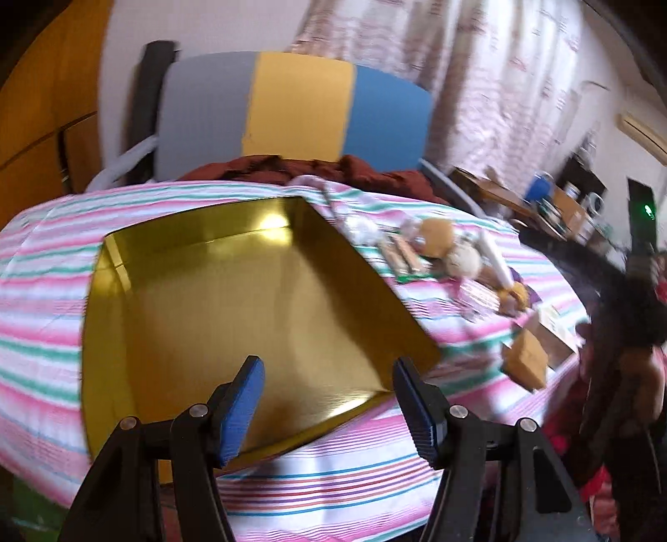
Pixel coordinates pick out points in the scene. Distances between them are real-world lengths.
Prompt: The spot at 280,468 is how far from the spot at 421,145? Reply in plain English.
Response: Close to 117.5 cm.

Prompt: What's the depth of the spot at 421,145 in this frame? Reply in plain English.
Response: I'd estimate 93.1 cm.

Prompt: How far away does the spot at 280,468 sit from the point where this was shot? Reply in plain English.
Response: Depth: 14.8 cm.

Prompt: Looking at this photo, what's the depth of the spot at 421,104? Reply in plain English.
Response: Roughly 83.2 cm from the viewpoint.

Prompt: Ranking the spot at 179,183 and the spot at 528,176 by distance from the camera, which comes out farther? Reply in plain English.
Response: Farther: the spot at 528,176

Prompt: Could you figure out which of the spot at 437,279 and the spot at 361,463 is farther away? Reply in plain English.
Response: The spot at 437,279, I'd say.

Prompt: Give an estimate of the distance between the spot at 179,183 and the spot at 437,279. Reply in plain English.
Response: Roughly 49.1 cm.

